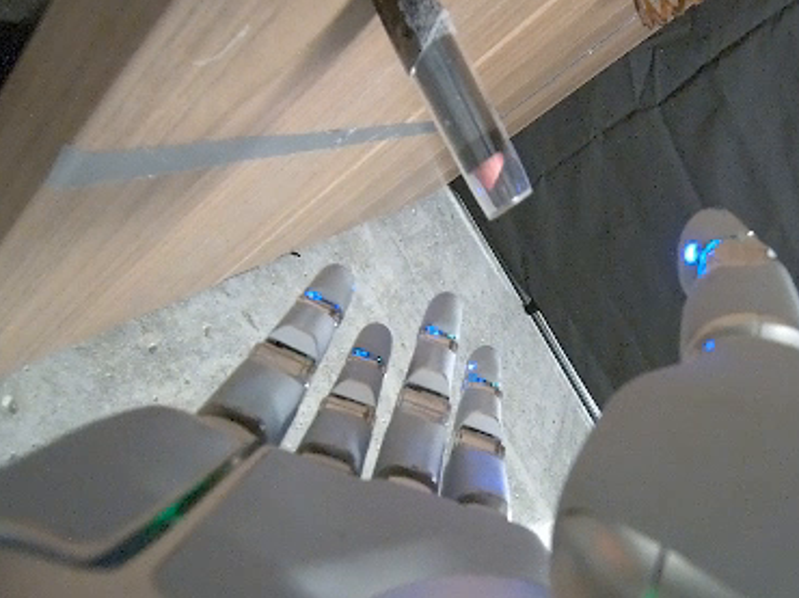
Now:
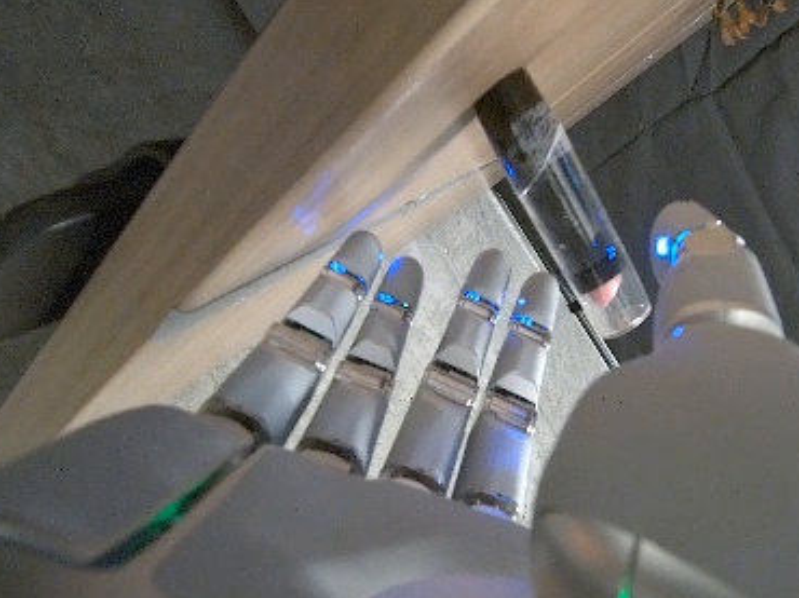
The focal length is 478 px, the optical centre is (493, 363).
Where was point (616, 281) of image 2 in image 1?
[498, 160]
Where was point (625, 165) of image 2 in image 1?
[578, 169]
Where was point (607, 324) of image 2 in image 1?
[491, 204]
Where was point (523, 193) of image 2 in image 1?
[411, 71]
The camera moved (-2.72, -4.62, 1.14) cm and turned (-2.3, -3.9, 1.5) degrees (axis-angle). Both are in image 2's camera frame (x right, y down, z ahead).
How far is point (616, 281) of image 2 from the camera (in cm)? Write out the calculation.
Match in image 1: (498, 160)
Lens distortion: small, but non-square pixels can throw off triangulation
Depth ≈ 14.5 cm
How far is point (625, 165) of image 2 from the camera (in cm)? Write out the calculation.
Match in image 1: (578, 169)
Lens distortion: small, but non-square pixels can throw off triangulation
Depth ≈ 84.6 cm
